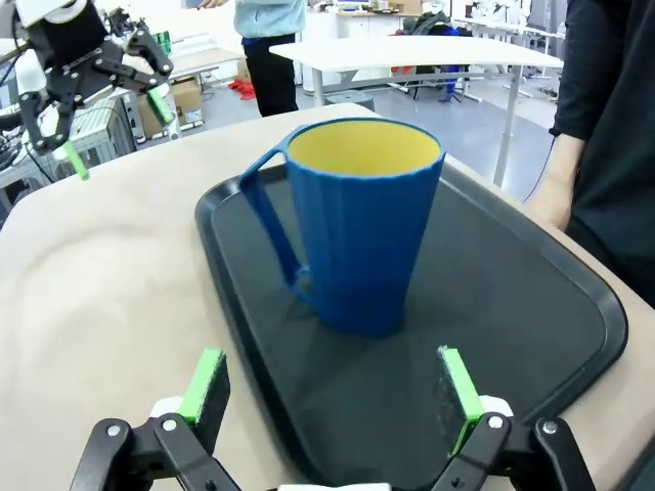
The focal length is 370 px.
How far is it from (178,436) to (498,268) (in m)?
0.261

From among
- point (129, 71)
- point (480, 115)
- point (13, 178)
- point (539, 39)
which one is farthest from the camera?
point (539, 39)

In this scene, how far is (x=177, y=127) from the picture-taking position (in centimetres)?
123.1

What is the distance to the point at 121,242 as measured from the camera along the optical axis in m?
0.328

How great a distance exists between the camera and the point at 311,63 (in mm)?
955

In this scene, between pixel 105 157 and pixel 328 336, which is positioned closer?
pixel 328 336

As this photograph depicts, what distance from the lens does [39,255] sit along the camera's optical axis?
32.2cm

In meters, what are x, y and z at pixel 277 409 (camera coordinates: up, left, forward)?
(-0.085, 0.028, 0.191)

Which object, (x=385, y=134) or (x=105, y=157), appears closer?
(x=385, y=134)

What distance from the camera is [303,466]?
163 millimetres

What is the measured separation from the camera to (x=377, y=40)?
1.302m

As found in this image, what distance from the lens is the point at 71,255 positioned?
31.8 centimetres

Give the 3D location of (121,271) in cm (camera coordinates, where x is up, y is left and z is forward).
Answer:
(-1.4, 18.5, 29.4)

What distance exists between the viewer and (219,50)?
1417mm

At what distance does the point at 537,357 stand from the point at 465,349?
0.168 feet

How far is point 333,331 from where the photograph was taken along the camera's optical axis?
237mm

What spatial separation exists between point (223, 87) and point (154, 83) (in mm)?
4290

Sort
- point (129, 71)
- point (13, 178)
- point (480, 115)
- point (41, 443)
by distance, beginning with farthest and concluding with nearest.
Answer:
point (480, 115)
point (13, 178)
point (129, 71)
point (41, 443)

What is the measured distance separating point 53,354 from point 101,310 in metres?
0.056

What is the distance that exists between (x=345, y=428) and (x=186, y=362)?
0.365ft

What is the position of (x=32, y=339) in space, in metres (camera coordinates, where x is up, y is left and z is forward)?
(-0.070, 0.250, 0.234)

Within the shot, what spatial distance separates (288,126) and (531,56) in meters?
1.341
